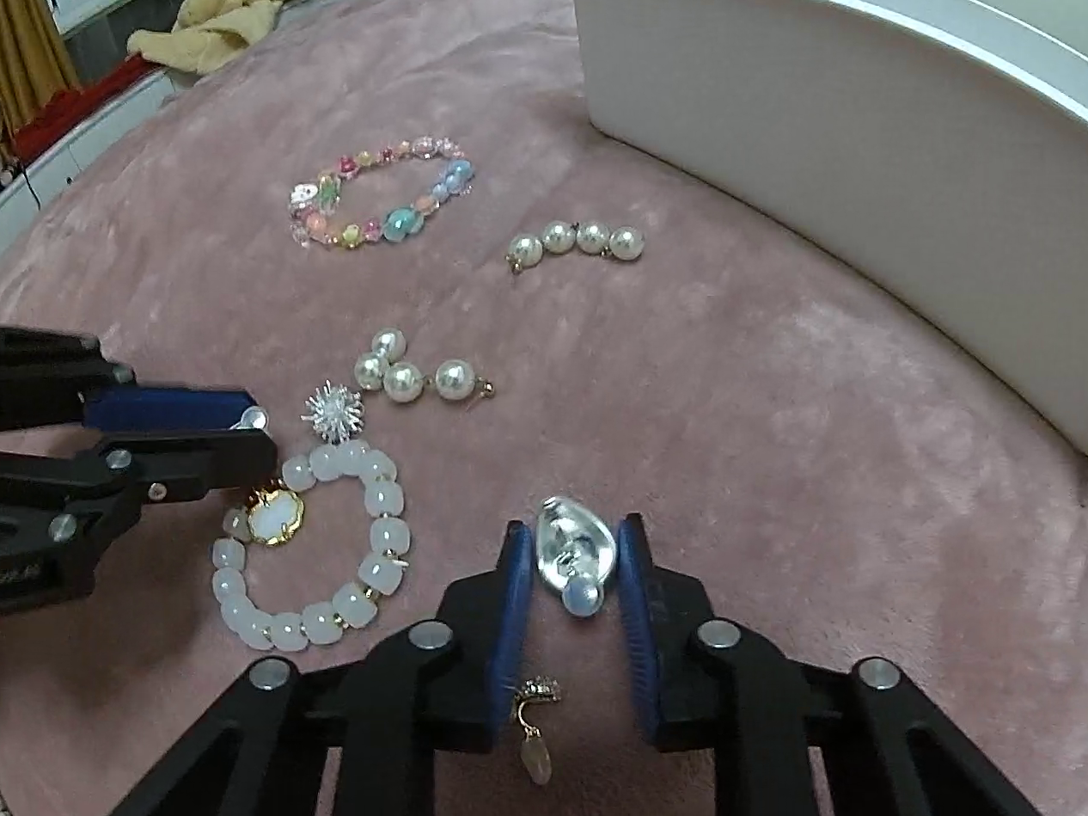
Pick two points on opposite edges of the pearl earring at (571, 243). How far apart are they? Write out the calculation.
Physical size ≈ 4.7 cm
Endpoints: (508, 251), (643, 236)
Size in pixels = √((643 − 508)² + (251 − 236)²) = 136 px
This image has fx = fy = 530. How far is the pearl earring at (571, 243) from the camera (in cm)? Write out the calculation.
Depth = focal length × physical size / size in pixels = 530 × 4.7 / 136 = 18.3 cm
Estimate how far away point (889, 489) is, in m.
0.119
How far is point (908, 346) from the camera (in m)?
0.146
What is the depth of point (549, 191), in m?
0.213
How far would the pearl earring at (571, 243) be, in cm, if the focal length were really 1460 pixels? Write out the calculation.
Depth = focal length × physical size / size in pixels = 1460 × 4.7 / 136 = 50.5 cm
